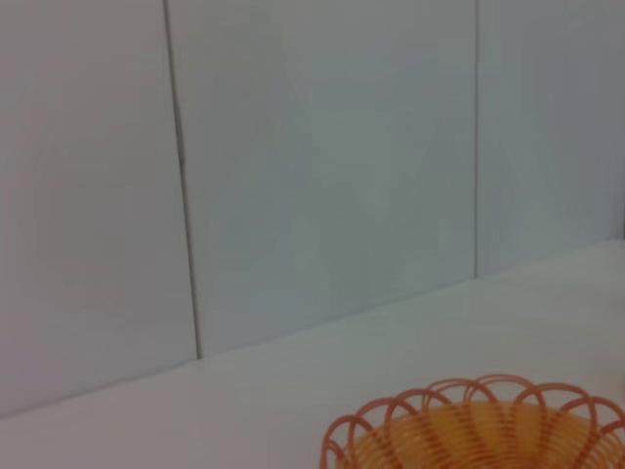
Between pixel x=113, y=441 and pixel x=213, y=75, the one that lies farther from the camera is pixel x=213, y=75.
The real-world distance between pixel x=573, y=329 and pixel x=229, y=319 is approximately 33.2 centimeters.
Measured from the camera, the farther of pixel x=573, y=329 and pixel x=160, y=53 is pixel x=573, y=329.
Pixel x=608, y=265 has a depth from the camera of 80.9 centimeters.
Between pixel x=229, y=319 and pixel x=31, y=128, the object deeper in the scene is pixel x=229, y=319.
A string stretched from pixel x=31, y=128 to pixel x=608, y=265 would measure 72.3 centimeters.
